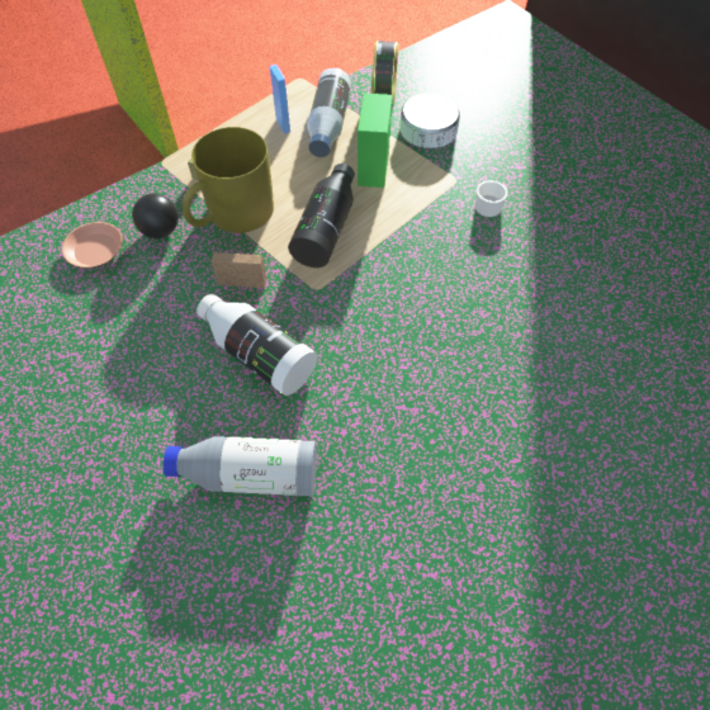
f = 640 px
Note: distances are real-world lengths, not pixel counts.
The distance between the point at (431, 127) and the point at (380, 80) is 10.3 centimeters.
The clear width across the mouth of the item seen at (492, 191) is 3.6 centimeters.
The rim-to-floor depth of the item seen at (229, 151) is 9.0 centimeters.
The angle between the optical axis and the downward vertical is 31°.
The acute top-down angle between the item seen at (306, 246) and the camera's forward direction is 17°.
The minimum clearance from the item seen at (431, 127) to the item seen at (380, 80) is 2.0 centimeters.
